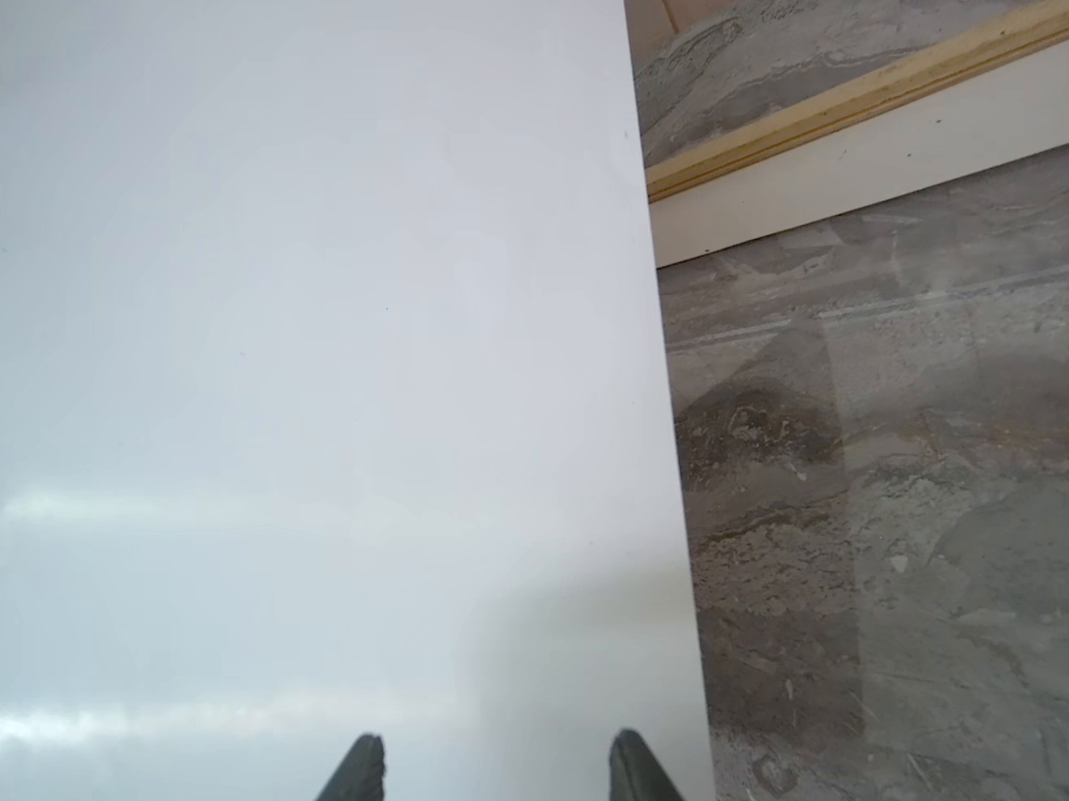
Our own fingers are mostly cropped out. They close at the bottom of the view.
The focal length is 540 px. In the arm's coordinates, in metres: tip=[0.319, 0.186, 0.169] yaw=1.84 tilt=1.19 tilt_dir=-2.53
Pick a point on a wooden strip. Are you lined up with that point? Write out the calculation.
Wooden strip: pixel (782, 131)
Going straight down, the gripper lands at: (765, 798)
Offset right in the image ≈ 0.095 m
Offset up in the image ≈ 0.286 m
Image right, in the arm's axes = (cos(yaw), sin(yaw)) = (cos(1.84), sin(1.84)) = (-0.266, 0.964)
Image up, in the arm's axes = (-sin(yaw), cos(yaw)) = (-0.964, -0.266)
Move = offset right * image right + offset up * image up = 0.095 * (-0.266, 0.964) + 0.286 * (-0.964, -0.266) = (-0.301, 0.016) m
Goal = tip + move = (0.319, 0.186) + (-0.301, 0.016) = (0.018, 0.202) m
Distance to move = sqrt((-0.301)^2 + 0.016^2) = 0.301 m
Lined up (within 0.02 m)? 0.301 >= 0.02, so no
